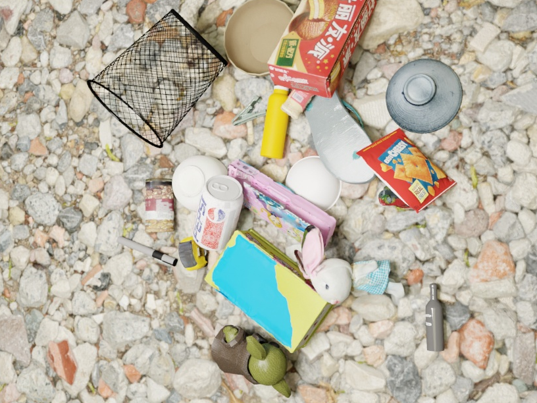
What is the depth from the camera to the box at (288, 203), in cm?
111.3
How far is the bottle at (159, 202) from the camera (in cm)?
119.9
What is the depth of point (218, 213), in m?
1.078
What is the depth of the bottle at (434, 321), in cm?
103.9
